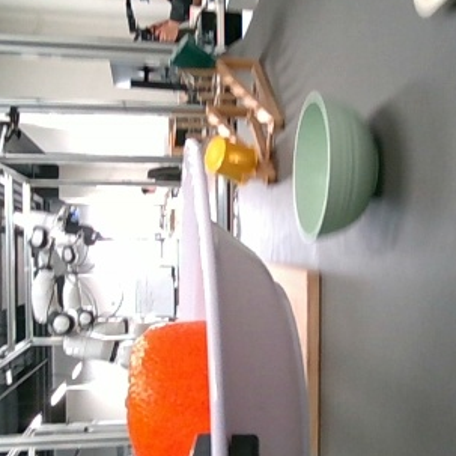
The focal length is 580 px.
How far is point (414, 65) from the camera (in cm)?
44.7
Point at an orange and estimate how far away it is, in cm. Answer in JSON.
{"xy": [167, 398], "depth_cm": 20.0}
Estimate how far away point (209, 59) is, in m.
1.139
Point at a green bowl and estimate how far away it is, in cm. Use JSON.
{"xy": [334, 152], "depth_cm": 47.7}
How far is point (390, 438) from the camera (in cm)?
49.9
